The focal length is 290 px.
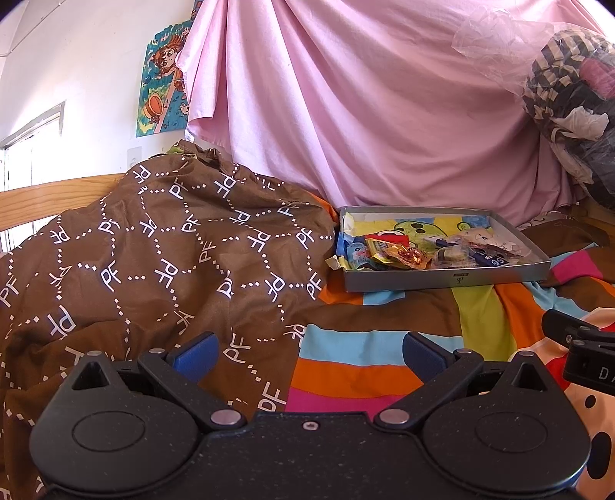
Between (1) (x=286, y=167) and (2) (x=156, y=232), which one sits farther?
(1) (x=286, y=167)

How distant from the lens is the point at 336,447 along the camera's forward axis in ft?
0.169

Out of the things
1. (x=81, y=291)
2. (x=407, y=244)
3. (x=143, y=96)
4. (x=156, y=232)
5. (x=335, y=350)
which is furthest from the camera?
(x=143, y=96)

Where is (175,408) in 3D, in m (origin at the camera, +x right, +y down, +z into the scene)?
(-0.034, 0.035, 0.060)

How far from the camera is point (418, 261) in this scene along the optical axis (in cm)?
37.6

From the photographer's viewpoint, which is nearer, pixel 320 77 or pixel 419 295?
pixel 419 295

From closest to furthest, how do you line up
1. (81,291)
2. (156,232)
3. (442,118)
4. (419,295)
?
(81,291)
(156,232)
(419,295)
(442,118)

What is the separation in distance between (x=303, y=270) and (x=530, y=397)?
34.2 cm

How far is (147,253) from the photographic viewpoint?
0.312m

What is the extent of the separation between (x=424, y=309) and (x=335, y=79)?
0.520 meters

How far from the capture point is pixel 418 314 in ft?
1.132

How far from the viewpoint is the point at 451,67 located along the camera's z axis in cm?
50.0

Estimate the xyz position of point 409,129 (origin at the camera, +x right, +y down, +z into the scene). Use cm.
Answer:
(21.4, -29.5, 54.9)

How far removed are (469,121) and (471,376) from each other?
67.0 centimetres

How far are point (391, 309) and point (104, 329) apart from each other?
0.330 meters

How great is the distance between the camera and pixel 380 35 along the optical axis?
494 mm

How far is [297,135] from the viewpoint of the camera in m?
0.554

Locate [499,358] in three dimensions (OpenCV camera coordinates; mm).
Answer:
(225, 110, 278)

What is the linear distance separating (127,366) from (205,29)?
0.766 meters

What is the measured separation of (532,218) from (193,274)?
698 millimetres

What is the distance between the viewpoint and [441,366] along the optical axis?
97 millimetres

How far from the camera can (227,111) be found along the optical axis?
0.585m

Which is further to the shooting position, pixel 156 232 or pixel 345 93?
pixel 345 93
